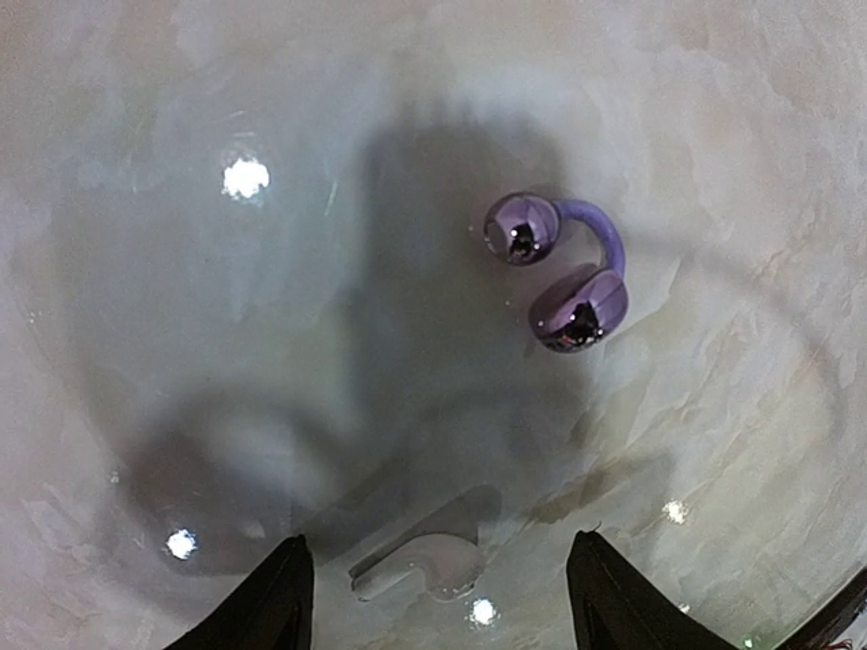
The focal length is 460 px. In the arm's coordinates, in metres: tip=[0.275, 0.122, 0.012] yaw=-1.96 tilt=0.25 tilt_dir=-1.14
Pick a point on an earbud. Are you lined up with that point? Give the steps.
Earbud: pixel (579, 310)
Where the gripper would land: (435, 543)
Gap right in the picture ≈ 0.023 m
Gap up in the picture ≈ 0.057 m
Picture right, in the arm's axes = (cos(yaw), sin(yaw)) = (cos(-1.96), sin(-1.96)) = (-0.379, -0.925)
Picture up, in the arm's axes = (-sin(yaw), cos(yaw)) = (0.925, -0.379)
Move = gap right × picture right + gap up × picture up = 0.023 × (-0.379, -0.925) + 0.057 × (0.925, -0.379) = (0.044, -0.043) m
Target = tip + move = (0.275, 0.122) + (0.044, -0.043) = (0.319, 0.079) m
Length of the move = √(0.044² + (-0.043)²) = 0.062 m
Lined up (within 0.02 m)? 0.062 ≥ 0.02, so no
